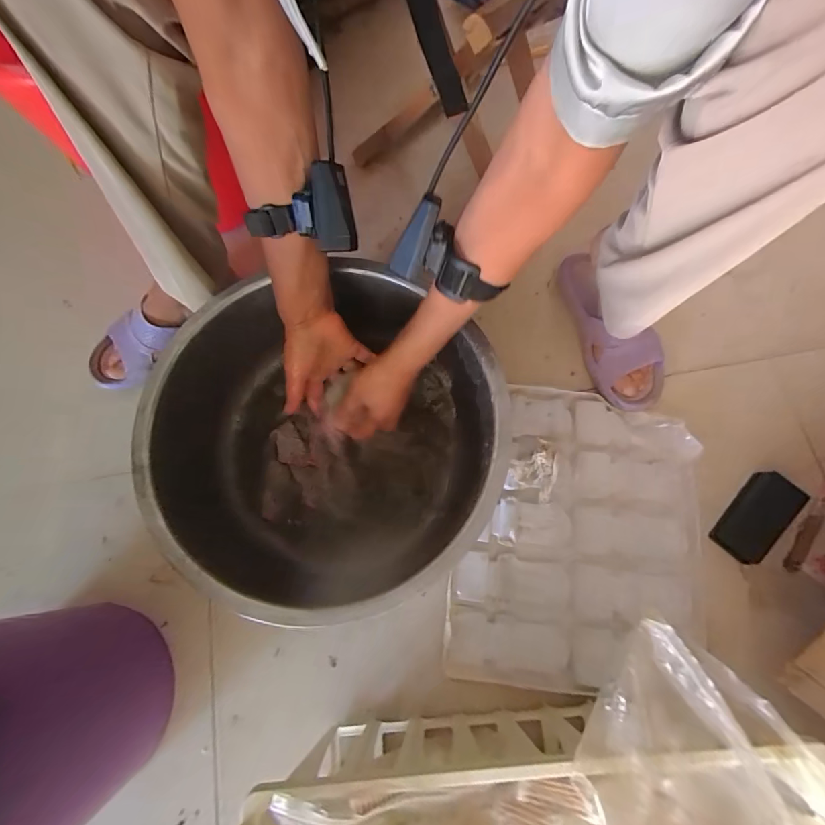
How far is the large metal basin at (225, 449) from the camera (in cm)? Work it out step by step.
Edges: (132, 442), (509, 442)
True size ≈ 44.6 cm
Apparent size = 509 − 132 = 377 px
Focal length ≈ 400 px
Distance = focal length × true size ÷ apparent size = 400 × 44.6 ÷ 377 = 47.3 cm
